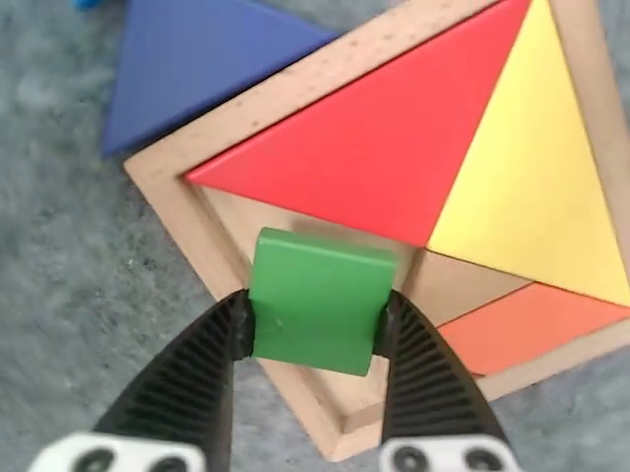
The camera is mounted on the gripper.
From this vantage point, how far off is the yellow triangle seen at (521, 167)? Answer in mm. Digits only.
126
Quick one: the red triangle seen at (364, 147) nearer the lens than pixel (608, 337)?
Yes.
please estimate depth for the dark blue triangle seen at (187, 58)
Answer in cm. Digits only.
11.3
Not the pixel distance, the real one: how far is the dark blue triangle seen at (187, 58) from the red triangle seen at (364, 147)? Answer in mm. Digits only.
51
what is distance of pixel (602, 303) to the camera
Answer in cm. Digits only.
14.2
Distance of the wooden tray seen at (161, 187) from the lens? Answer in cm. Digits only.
12.5
